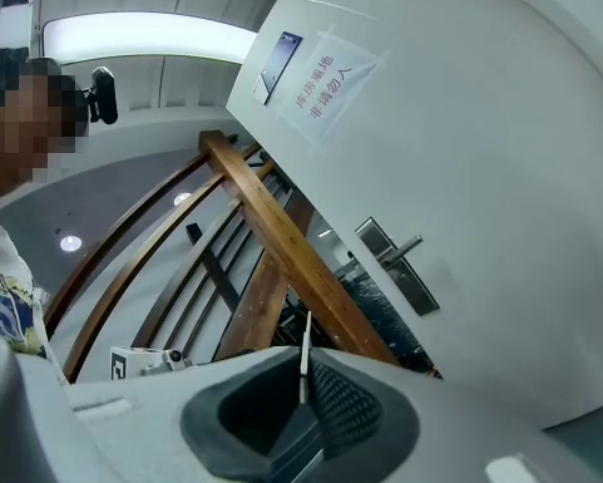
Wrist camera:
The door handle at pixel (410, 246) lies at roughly 41.4 cm from the camera.
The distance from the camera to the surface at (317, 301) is 80.8 cm.
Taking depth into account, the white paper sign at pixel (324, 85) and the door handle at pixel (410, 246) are 51.5 cm apart.
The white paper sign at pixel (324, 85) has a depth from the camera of 47.6 cm.
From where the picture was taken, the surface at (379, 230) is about 49.9 cm away.
